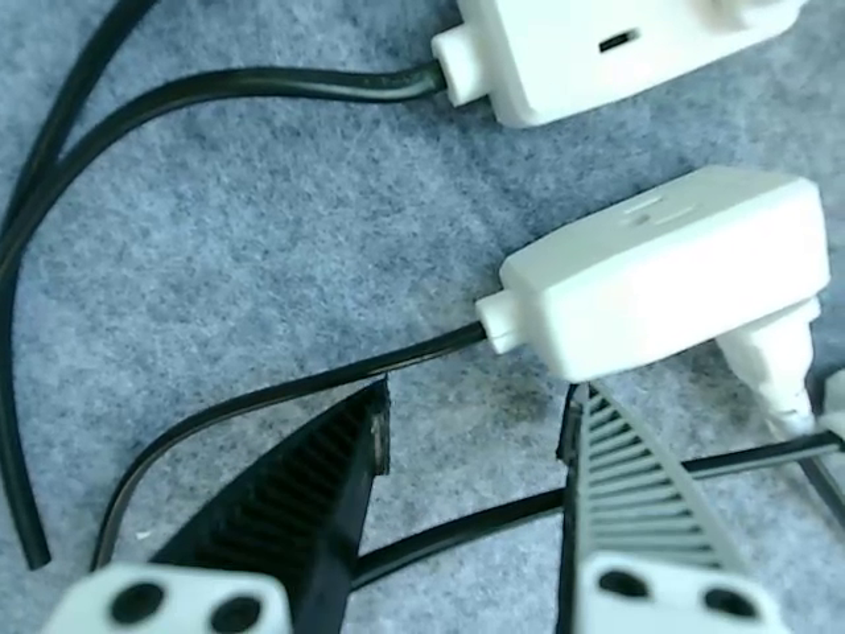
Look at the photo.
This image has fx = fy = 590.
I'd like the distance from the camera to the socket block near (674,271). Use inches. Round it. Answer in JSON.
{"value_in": 4}
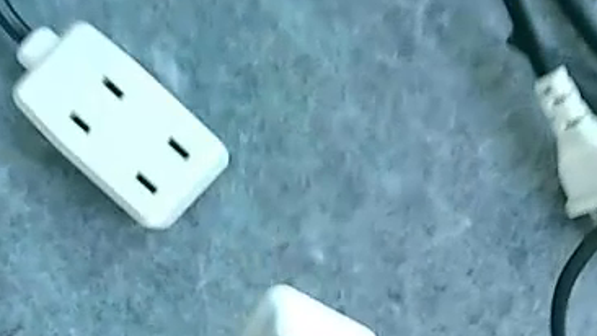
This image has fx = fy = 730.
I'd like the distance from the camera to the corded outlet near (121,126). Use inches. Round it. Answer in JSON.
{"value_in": 7}
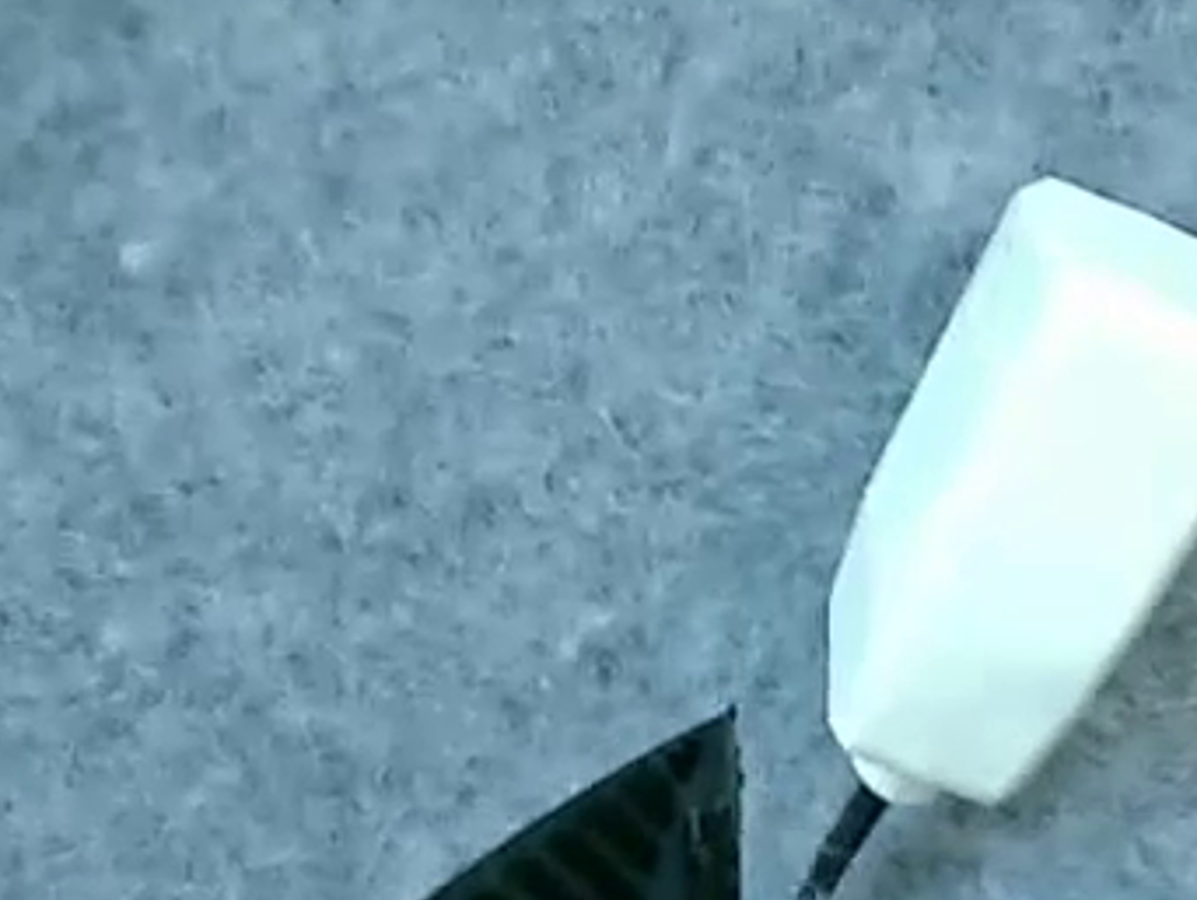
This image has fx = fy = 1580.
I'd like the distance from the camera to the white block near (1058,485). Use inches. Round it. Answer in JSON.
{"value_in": 5}
